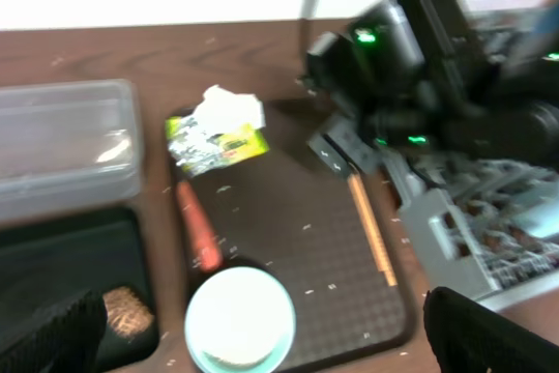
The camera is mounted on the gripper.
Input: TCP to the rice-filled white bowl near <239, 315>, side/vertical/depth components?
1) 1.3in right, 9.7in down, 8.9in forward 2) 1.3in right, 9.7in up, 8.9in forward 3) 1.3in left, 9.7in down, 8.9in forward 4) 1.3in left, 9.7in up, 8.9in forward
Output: 3)
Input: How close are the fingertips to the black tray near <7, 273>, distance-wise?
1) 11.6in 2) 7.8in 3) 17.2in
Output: 3)
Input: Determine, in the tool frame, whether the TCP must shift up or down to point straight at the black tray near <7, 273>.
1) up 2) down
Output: 2)
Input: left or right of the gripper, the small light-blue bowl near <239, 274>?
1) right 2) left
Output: 2)
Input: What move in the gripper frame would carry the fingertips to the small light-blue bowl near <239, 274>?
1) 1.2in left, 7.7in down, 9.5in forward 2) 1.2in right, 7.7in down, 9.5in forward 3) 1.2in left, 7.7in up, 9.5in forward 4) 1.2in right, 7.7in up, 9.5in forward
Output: 1)
